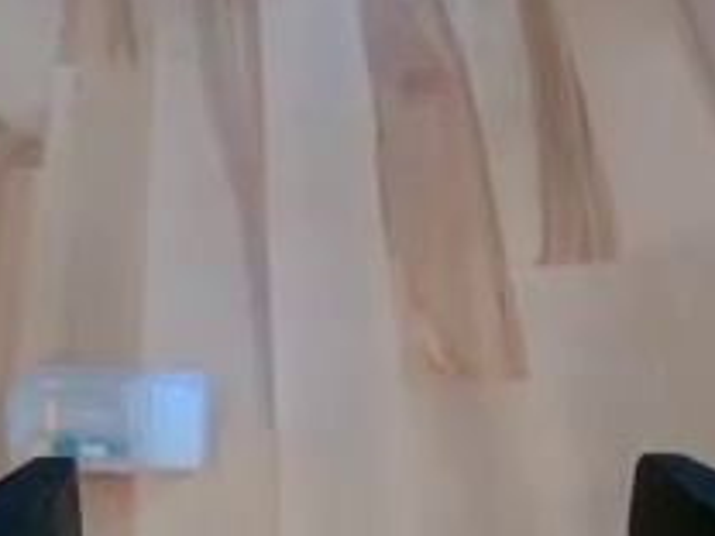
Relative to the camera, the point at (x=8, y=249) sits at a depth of 415 millimetres.
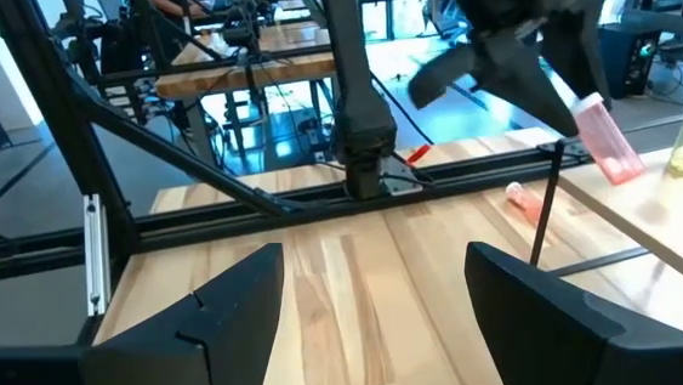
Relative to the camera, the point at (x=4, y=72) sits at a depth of 3234 millimetres.
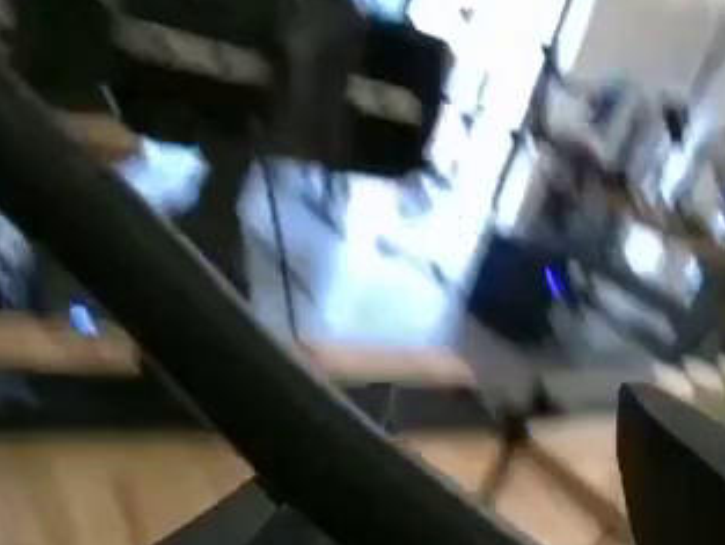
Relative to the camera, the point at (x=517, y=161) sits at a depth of 4280 millimetres.
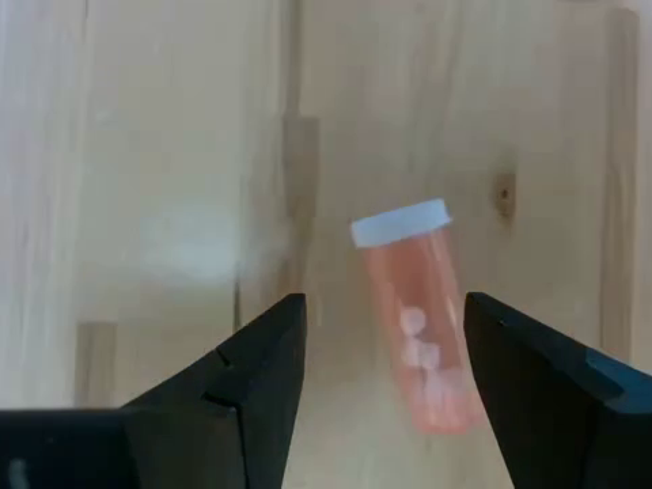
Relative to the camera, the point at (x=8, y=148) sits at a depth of 125 millimetres.
